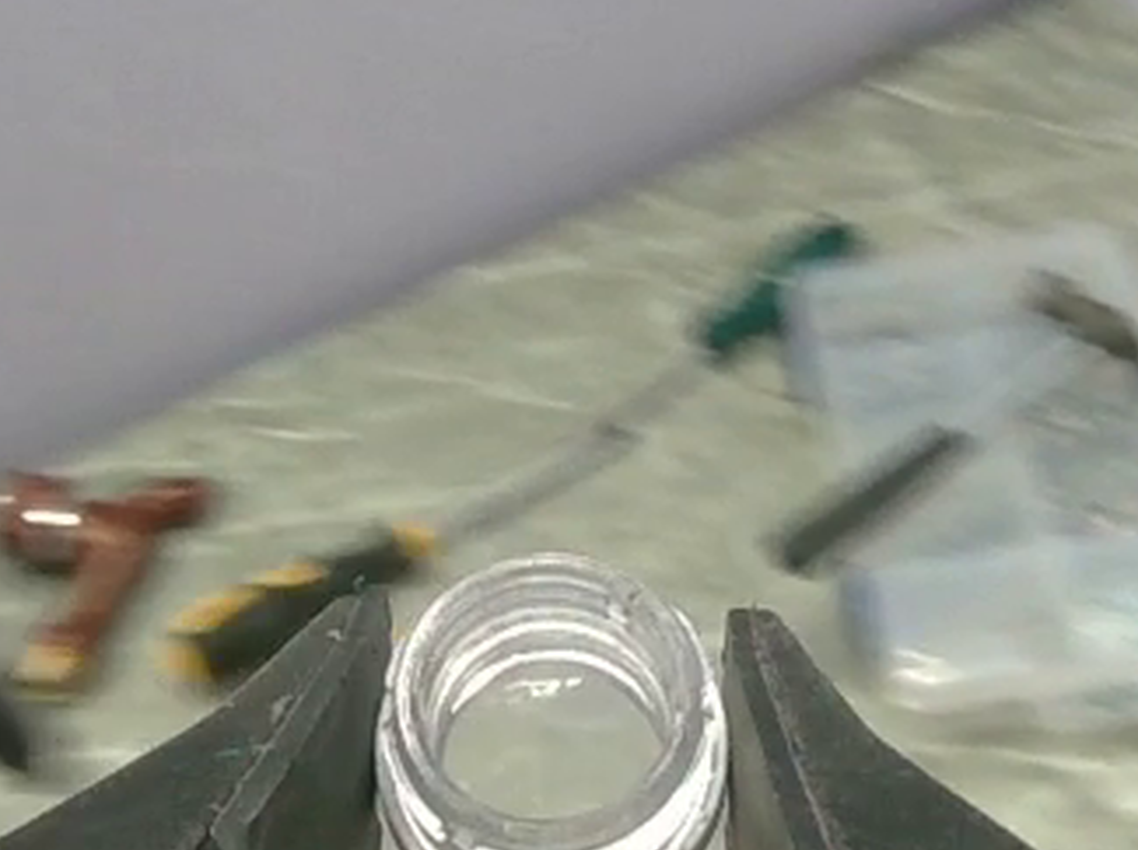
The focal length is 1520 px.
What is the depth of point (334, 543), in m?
0.616
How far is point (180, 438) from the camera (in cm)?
66.7
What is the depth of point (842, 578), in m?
0.536
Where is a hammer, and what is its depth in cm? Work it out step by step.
Position in the image: (68, 536)
Edge pixels: (85, 684), (89, 499)
Size in pixels = √((89 - 85)² + (684 - 499)²) = 185 px
Physical size ≈ 7.5 cm
Depth = focal length · physical size / size in pixels = 1520 · 7.5 / 185 = 61.6 cm
